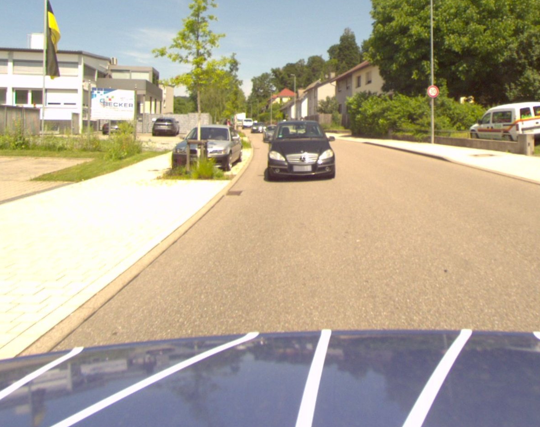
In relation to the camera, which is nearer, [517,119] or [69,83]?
[517,119]

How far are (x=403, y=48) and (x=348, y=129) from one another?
13453 millimetres

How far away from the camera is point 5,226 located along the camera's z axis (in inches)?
287

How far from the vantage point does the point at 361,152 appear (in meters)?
19.2

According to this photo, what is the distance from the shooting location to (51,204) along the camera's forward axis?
8.97 meters

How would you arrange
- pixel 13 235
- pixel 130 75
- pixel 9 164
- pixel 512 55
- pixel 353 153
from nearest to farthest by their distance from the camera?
pixel 13 235, pixel 9 164, pixel 353 153, pixel 512 55, pixel 130 75

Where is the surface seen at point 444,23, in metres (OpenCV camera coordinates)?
(11.48, -12.16, 23.97)

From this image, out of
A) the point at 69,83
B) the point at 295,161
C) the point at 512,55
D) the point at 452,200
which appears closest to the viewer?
the point at 452,200

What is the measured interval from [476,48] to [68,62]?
31.4m

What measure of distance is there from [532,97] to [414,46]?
8.74 meters

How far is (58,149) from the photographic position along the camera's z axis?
1695 centimetres

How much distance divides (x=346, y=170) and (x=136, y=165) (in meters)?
7.18

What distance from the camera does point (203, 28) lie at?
35.2 ft

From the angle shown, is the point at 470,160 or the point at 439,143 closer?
the point at 470,160

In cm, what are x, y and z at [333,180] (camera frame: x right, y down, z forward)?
(185, -92, 1146)

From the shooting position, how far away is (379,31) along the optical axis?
30608mm

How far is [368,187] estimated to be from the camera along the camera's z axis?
997cm

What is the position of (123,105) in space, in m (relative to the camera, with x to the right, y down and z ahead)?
(-7.21, -5.49, 21.37)

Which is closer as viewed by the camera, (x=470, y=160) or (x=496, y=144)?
(x=470, y=160)

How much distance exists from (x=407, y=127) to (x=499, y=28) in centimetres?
875

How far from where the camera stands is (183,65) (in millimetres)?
10810

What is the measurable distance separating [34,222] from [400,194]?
681cm

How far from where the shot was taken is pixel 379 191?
943cm
